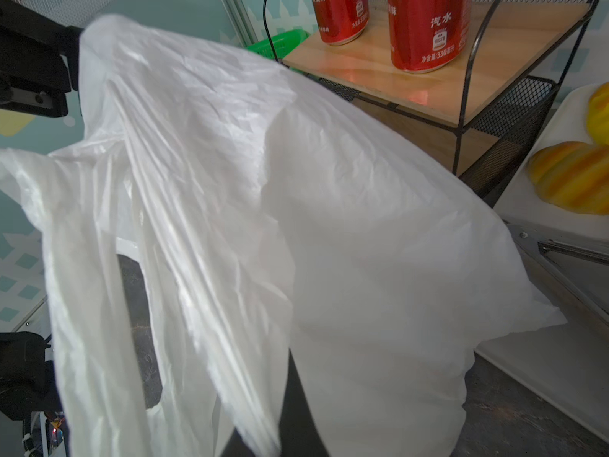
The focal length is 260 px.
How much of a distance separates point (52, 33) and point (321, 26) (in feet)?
0.954

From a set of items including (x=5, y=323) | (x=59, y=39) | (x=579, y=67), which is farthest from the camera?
(x=5, y=323)

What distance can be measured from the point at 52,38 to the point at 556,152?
500mm

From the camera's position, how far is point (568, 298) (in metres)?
0.263

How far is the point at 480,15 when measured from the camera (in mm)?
276

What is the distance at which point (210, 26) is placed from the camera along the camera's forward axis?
0.615m

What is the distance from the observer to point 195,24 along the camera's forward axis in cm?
58.8

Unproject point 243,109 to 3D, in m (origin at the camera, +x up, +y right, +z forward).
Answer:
(0.034, -0.019, 0.076)

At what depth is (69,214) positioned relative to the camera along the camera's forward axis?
0.067 m

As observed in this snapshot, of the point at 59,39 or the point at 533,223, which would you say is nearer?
the point at 59,39

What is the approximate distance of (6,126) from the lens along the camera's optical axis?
41.5cm

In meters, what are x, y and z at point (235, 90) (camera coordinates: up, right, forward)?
(0.042, -0.023, 0.080)

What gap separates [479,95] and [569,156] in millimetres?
158

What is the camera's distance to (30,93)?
0.170m

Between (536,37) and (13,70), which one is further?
(536,37)

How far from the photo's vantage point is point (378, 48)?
310 mm

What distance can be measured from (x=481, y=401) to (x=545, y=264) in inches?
5.33

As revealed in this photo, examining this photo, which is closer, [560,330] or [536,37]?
[536,37]

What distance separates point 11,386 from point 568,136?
74.7 centimetres

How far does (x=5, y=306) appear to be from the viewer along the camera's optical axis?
0.516 metres

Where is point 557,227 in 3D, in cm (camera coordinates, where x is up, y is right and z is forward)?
(0.2, 27.4, 31.5)

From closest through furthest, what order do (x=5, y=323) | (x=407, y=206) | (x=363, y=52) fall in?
1. (x=407, y=206)
2. (x=363, y=52)
3. (x=5, y=323)

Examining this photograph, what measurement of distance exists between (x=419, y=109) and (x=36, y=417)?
70.4 cm
